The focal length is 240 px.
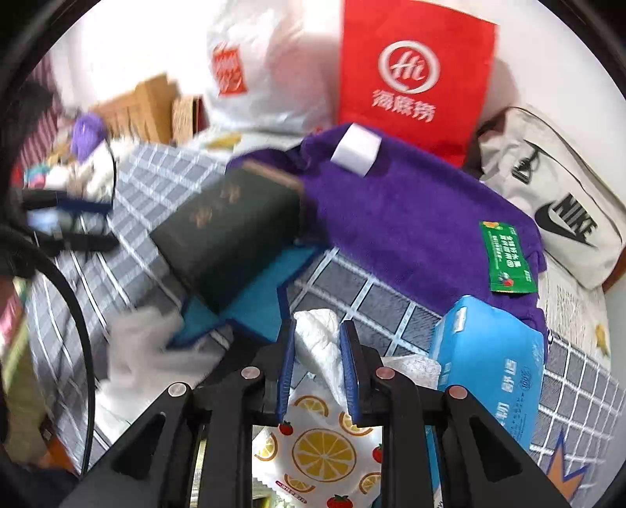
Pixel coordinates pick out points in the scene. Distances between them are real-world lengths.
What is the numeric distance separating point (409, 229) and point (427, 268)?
83mm

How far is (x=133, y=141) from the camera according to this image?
2.750 feet

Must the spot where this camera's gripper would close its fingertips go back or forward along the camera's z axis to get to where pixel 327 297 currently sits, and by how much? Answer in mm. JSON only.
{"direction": "forward", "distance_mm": 68}

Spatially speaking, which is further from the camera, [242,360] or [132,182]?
[132,182]

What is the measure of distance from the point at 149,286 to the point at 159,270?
0.021 m

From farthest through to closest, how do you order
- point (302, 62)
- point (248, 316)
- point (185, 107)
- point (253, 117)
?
point (185, 107) > point (253, 117) > point (302, 62) > point (248, 316)

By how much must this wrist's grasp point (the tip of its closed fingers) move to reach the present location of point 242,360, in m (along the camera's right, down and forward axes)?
(-0.053, 0.029, 0.024)

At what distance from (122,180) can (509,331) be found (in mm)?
569

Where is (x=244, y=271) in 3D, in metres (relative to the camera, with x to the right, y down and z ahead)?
(-0.058, 0.004, 0.185)

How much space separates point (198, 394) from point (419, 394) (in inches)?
2.94

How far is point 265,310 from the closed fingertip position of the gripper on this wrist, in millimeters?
76

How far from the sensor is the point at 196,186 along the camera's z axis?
0.279m

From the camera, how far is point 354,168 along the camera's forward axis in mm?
296

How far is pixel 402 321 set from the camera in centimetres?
18.9

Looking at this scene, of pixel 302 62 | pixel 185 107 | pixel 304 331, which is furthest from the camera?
pixel 185 107

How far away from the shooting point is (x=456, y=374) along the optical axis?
0.110 meters

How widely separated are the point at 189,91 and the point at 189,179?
64.0 centimetres

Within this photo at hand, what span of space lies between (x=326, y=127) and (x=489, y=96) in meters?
0.324

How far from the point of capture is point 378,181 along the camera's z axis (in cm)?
29.8

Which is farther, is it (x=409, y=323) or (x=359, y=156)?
(x=359, y=156)

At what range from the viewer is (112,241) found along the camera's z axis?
0.114m

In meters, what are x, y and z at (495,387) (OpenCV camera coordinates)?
(0.104, 0.071, 0.099)

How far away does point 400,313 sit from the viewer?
193 millimetres

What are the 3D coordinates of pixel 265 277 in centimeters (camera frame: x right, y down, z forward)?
(-4.6, 1.0, 20.9)

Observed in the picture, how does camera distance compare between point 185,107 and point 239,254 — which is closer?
point 239,254

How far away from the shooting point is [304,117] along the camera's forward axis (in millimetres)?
354

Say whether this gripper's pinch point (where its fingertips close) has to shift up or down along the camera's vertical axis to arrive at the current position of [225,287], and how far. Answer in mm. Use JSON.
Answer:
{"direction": "up", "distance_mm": 20}
